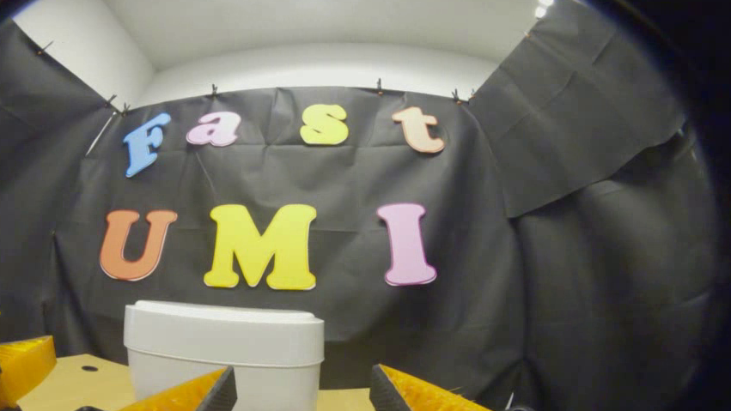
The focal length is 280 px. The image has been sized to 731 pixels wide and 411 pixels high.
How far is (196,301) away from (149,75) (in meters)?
2.403

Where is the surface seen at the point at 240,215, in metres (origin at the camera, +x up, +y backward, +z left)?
(-0.029, -0.823, 0.403)

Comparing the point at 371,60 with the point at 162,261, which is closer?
the point at 162,261

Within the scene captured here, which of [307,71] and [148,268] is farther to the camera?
[307,71]

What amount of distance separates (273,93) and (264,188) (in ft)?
1.982

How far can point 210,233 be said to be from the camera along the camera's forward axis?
776 mm

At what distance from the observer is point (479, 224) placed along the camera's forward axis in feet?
2.967

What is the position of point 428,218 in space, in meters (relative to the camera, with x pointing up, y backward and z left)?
(-0.043, -0.896, -0.210)

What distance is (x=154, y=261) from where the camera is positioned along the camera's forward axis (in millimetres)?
686

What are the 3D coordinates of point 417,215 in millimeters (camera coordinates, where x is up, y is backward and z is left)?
(-34, -899, -175)

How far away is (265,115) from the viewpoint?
42.07 inches

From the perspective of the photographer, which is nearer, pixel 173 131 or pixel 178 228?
pixel 178 228

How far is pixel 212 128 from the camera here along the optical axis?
994 millimetres

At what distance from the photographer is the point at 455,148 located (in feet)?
3.343

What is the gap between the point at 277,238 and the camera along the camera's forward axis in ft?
2.661

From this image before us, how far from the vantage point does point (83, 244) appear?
625 millimetres

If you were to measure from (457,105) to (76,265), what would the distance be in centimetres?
179.2

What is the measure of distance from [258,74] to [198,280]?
5.495 feet

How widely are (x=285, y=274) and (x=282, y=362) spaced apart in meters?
0.610

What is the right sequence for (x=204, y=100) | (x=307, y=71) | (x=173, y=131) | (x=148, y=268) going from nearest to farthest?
(x=148, y=268) < (x=173, y=131) < (x=204, y=100) < (x=307, y=71)

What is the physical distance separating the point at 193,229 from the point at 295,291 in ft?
1.376

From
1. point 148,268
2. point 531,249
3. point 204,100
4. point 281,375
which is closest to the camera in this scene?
point 281,375

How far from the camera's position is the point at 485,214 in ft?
3.009
